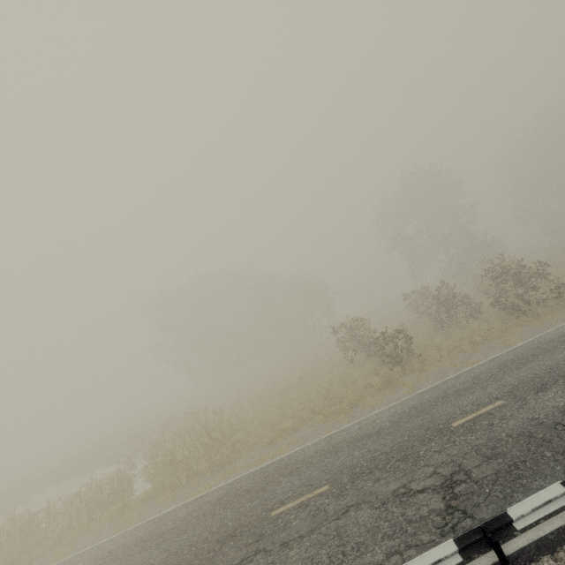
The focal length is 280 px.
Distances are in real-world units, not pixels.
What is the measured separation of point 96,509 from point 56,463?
27.6 metres

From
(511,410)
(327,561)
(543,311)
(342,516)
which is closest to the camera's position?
(327,561)

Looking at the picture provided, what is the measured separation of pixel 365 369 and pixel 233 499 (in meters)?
11.2

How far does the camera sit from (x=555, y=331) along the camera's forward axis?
1222 cm

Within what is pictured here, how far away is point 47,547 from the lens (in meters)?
12.3

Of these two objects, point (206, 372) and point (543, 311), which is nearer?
point (543, 311)

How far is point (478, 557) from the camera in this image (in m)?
4.74

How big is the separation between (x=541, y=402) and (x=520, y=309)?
10.8 metres

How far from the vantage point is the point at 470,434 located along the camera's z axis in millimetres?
7719

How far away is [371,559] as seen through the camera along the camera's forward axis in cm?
544

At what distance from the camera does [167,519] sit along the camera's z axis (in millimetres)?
10219

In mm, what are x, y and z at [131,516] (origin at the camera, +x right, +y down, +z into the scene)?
(-6519, 10054, 12164)

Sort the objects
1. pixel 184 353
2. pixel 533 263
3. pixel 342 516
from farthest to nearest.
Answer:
pixel 184 353
pixel 533 263
pixel 342 516

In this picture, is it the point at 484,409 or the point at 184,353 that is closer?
the point at 484,409

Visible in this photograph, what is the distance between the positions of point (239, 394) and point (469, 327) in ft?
70.5

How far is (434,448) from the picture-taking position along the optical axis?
25.4 feet

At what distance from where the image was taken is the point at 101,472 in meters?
25.2

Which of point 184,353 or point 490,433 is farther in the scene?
point 184,353

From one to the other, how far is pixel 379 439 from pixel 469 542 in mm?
5239

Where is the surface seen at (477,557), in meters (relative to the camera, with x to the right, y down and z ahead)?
(3.27, 4.62, 4.75)
